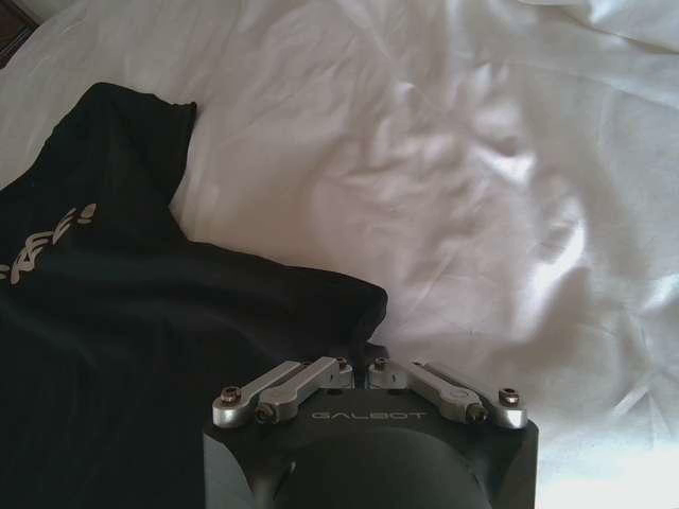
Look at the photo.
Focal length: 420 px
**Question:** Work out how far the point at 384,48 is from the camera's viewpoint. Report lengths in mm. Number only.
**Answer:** 382

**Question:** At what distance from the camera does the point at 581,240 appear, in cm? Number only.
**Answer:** 23.1

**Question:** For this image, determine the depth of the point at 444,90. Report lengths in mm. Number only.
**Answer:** 318

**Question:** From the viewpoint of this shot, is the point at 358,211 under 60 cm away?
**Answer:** yes

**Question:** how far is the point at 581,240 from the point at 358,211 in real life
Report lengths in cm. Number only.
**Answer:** 13.8

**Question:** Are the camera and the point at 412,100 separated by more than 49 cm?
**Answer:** no

